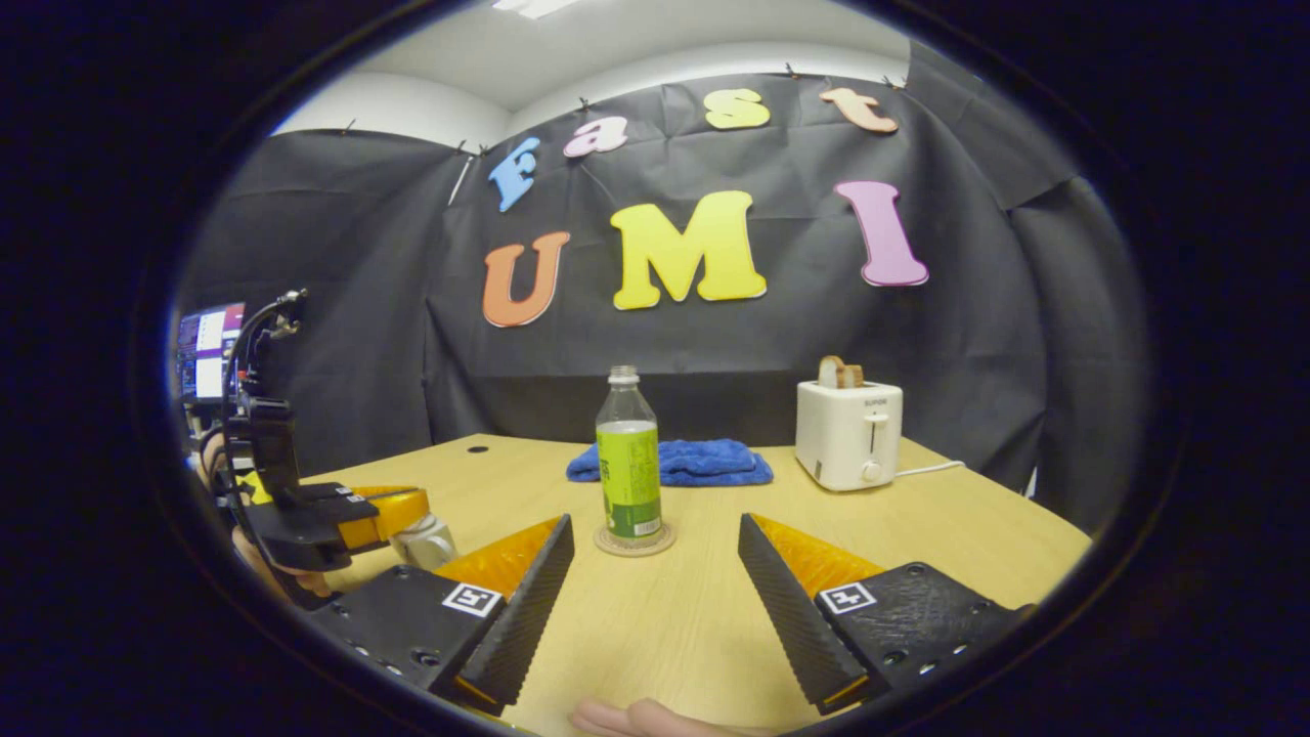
> How about the bottle at (x=625, y=421), does it exceed 10 centimeters across?
[a] No [b] Yes
[a] No
